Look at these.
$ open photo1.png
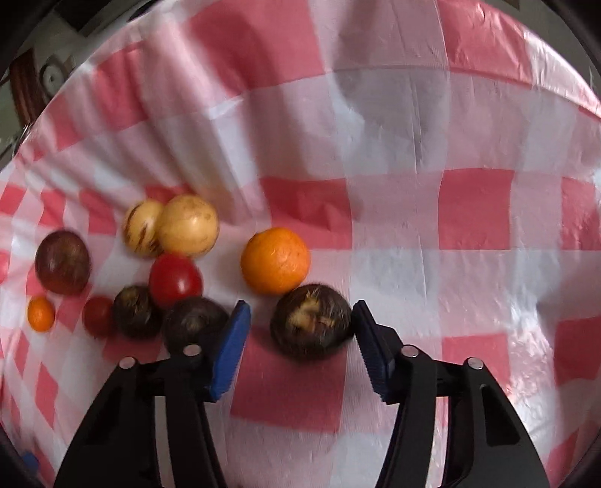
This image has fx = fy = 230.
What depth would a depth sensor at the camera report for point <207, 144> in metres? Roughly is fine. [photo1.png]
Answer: 0.11 meters.
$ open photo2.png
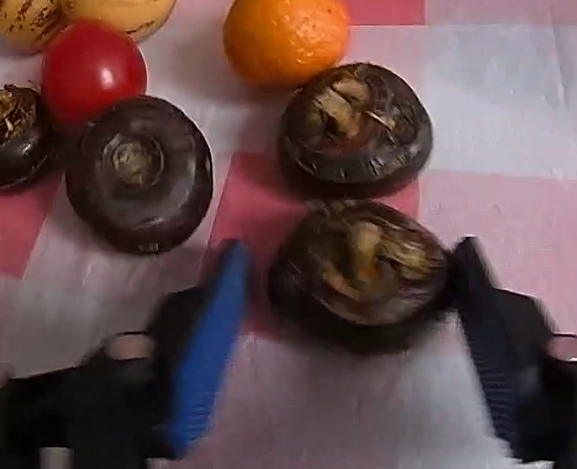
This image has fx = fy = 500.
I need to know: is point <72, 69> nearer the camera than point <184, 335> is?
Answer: No.
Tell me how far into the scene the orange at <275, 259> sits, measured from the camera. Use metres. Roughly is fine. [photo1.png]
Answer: 0.12 meters.
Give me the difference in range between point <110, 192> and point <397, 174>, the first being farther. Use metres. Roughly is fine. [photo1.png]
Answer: 0.04 meters.
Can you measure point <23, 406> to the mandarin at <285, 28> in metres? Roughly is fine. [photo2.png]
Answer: 0.11 meters.
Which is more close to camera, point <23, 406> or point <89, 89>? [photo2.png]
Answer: Point <23, 406>.
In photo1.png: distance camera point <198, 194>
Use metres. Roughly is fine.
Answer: 0.15 meters.
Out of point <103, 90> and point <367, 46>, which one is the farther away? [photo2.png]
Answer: Point <367, 46>.
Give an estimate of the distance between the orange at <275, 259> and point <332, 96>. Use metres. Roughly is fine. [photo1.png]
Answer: 0.08 meters.
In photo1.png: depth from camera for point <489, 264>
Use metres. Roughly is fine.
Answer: 0.11 meters.
